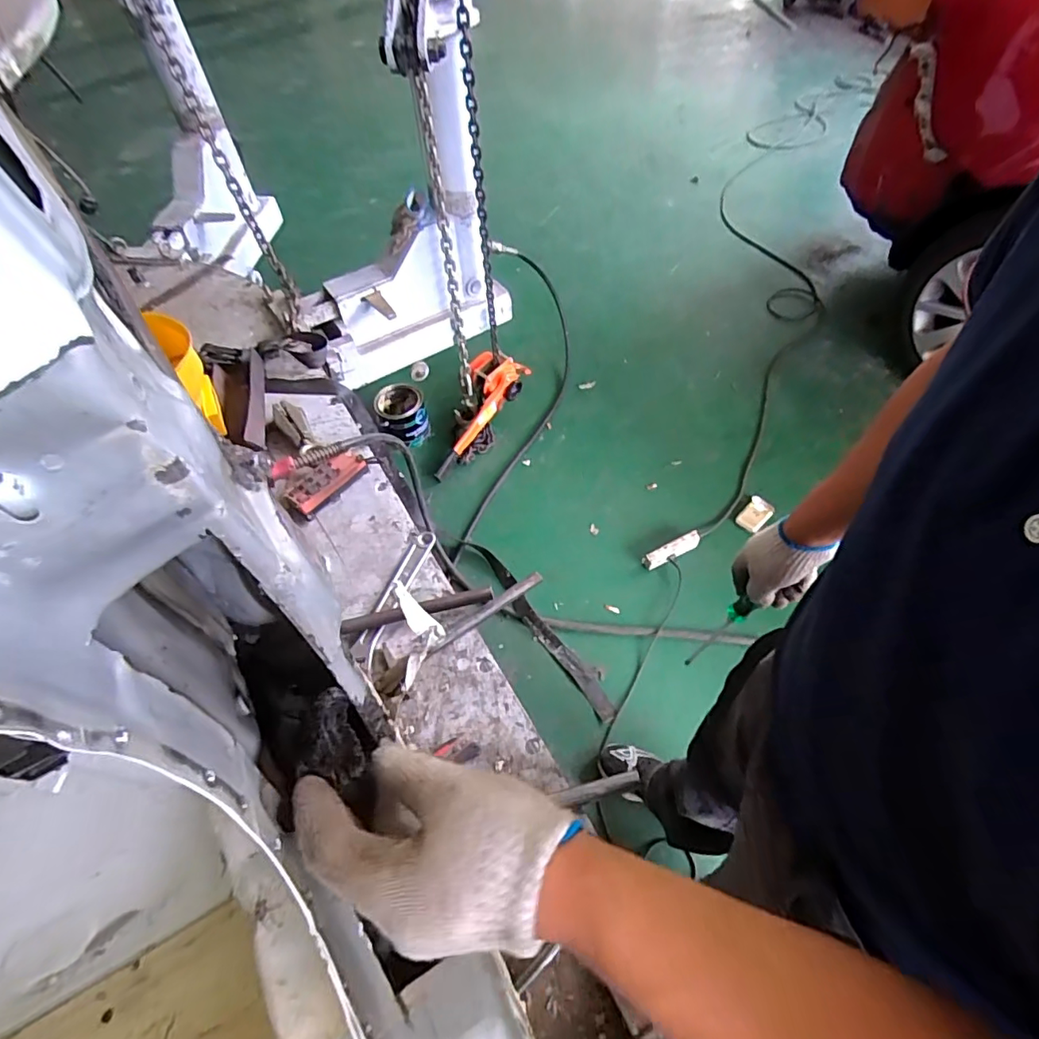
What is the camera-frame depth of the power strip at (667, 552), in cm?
155.5
